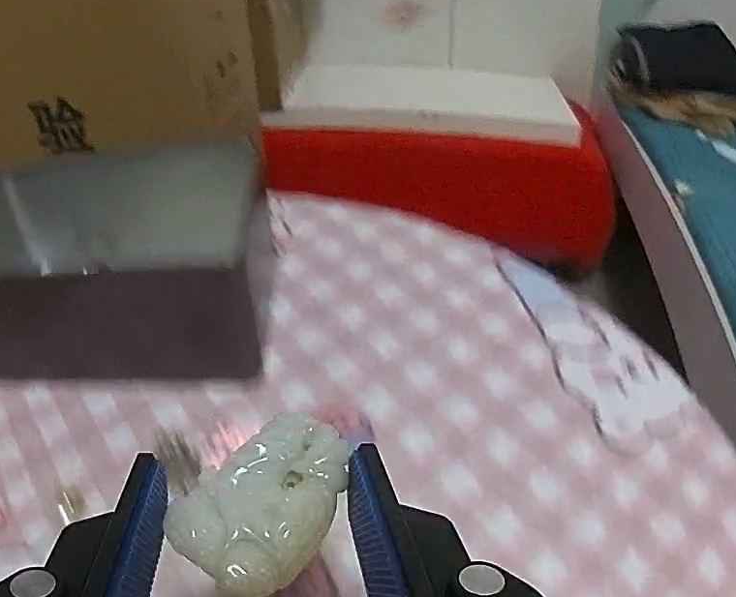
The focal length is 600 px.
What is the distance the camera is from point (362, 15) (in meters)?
1.40

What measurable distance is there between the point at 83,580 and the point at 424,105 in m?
1.28

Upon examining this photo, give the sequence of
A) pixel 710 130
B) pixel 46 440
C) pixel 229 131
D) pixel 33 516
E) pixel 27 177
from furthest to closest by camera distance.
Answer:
pixel 710 130 → pixel 229 131 → pixel 27 177 → pixel 46 440 → pixel 33 516

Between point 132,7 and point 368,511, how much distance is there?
31.73 inches

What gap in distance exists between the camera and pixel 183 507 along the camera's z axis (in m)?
0.12

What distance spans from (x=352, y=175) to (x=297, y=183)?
4.81 inches

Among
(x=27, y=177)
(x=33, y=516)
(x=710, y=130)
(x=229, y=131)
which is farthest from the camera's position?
(x=710, y=130)

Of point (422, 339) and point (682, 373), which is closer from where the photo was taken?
point (422, 339)

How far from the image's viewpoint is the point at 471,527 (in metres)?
0.20

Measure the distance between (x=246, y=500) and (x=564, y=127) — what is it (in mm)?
1251

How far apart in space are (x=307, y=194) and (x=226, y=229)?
3.668 ft

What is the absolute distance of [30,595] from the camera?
0.211 feet

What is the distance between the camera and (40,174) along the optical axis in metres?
0.27

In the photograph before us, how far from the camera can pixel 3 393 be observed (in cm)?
24.4

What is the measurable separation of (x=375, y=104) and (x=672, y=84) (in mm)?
673

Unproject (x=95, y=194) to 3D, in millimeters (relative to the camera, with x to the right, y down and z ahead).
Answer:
(-122, -49, 249)

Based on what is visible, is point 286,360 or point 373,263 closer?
point 286,360

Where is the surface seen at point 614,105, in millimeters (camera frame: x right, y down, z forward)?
(600, -452, 1290)

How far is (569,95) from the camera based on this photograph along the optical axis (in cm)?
147.5

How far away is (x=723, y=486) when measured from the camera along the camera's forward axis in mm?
214

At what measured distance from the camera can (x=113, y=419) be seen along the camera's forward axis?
0.780ft

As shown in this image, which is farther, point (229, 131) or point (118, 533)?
point (229, 131)

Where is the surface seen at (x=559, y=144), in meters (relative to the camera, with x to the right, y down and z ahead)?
(0.420, -0.328, 1.219)
